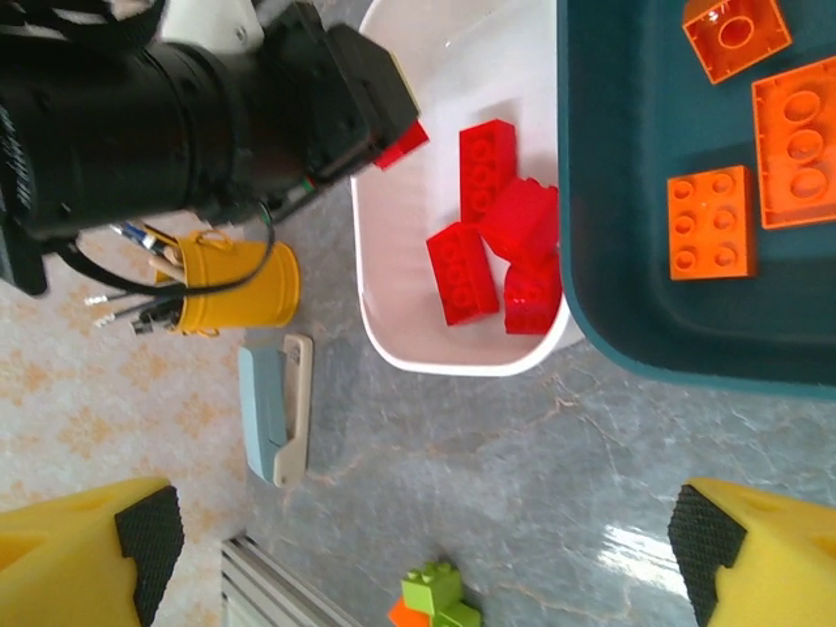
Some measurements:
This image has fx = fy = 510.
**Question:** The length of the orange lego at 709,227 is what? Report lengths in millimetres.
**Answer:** 47 millimetres.

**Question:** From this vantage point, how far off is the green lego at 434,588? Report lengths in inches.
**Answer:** 14.1 inches.

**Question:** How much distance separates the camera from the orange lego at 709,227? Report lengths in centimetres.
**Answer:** 22.9 centimetres.

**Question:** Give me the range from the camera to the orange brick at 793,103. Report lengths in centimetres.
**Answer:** 21.0 centimetres.

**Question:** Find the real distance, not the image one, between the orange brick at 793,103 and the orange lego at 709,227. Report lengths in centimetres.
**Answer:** 5.7 centimetres.

